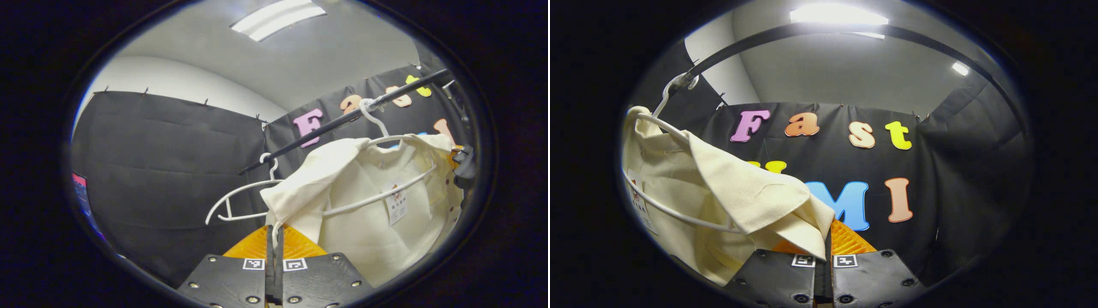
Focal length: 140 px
Which has the lower depth value, the point at (369, 72) or the point at (331, 127)? -> The point at (331, 127) is nearer.
Please estimate how far the point at (169, 132) lies from the point at (331, 127). Report lengths in inches. -> ~38.4 inches
Camera-wise, the point at (228, 133) or the point at (228, 75), which is closer? -> That would be the point at (228, 133).
How far does the point at (228, 133) sit from the point at (228, 75)? Report lengths in inches. -> That's roughly 65.0 inches.
I need to know: is the point at (166, 148) nearer the camera than the point at (294, 254) is? (Y/N) -> N
